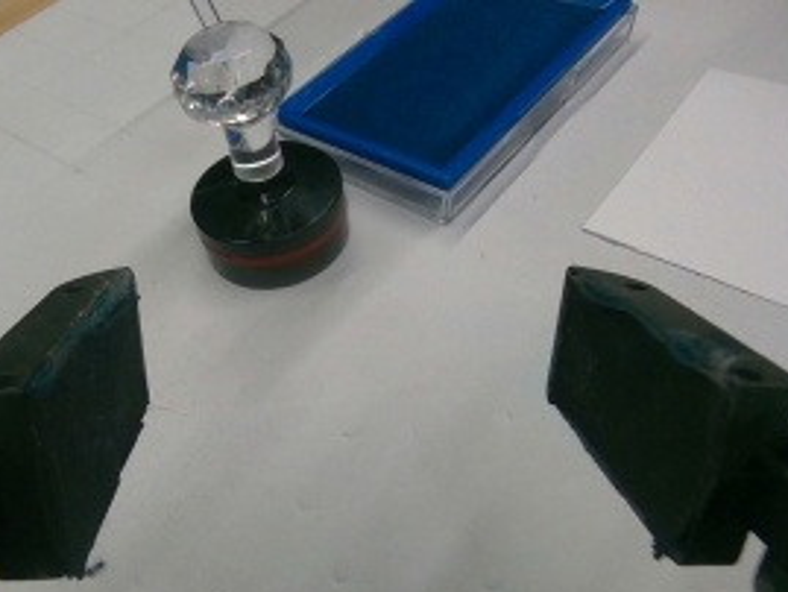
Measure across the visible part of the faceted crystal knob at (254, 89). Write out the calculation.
Real size ≈ 2.9 cm
Edge pixels: (210, 124), (289, 62)
Apparent size = √((289 - 210)² + (124 - 62)²) = 100 px
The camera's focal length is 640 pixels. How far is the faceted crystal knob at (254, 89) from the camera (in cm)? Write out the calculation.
Depth = focal length × real size / apparent size = 640 × 2.9 / 100 = 18.6 cm
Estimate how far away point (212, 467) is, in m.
0.181
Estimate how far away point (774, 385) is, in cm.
7.3
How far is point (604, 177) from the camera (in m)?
0.225
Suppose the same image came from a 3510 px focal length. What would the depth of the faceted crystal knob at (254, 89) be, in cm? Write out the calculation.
Depth = focal length × real size / apparent size = 3510 × 2.9 / 100 = 101.8 cm
